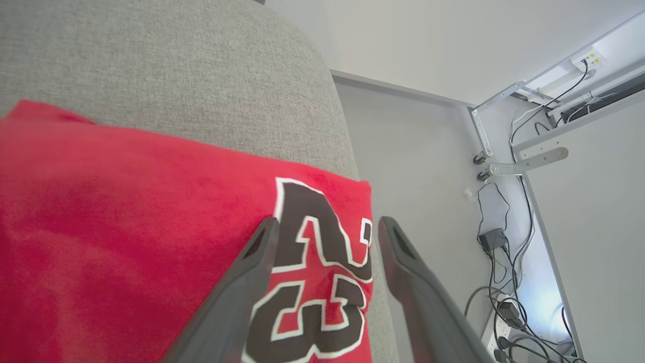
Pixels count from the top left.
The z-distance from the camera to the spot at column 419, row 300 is 71 millimeters.
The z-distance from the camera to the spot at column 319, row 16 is 499 millimeters.
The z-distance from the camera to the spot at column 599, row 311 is 672 millimeters.
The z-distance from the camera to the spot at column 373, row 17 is 529 millimeters.
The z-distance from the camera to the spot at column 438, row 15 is 560 millimeters.
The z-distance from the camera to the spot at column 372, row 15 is 525 millimeters.
